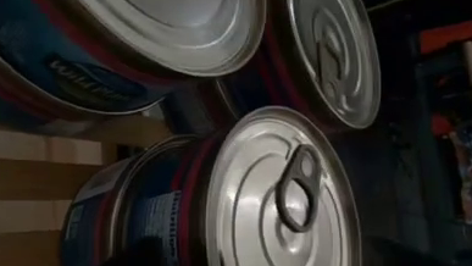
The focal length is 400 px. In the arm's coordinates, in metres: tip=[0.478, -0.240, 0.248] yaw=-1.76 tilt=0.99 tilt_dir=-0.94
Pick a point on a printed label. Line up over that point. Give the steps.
Printed label: at (159, 210)
Spot straight below the gripper: (264, 254)
Offset right in the image ≈ -0.021 m
Offset up in the image ≈ 0.012 m
Image right, in the arm's axes = (cos(yaw), sin(yaw)) = (cos(-1.76), sin(-1.76)) = (-0.188, -0.982)
Image up, in the arm's axes = (-sin(yaw), cos(yaw)) = (0.982, -0.188)
Move = offset right × image right + offset up × image up = -0.021 × (-0.188, -0.982) + 0.012 × (0.982, -0.188) = (0.016, 0.018) m
Goal = tip + move = (0.478, -0.240) + (0.016, 0.018) = (0.494, -0.222) m
Distance to move = √(0.016² + 0.018²) = 0.024 m
Already lined up (within 0.02 m)? 0.024 ≥ 0.02, so no
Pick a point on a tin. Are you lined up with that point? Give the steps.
Tin: at (107, 32)
Spot straight below the gripper: (264, 254)
Offset right in the image ≈ -0.051 m
Offset up in the image ≈ 0.045 m
Image right, in the arm's axes = (cos(yaw), sin(yaw)) = (cos(-1.76), sin(-1.76)) = (-0.188, -0.982)
Image up, in the arm's axes = (-sin(yaw), cos(yaw)) = (0.982, -0.188)
Move = offset right × image right + offset up × image up = -0.051 × (-0.188, -0.982) + 0.045 × (0.982, -0.188) = (0.054, 0.042) m
Goal = tip + move = (0.478, -0.240) + (0.054, 0.042) = (0.532, -0.198) m
Distance to move = √(0.054² + 0.042²) = 0.068 m
Lined up (within 0.02 m)? 0.068 ≥ 0.02, so no
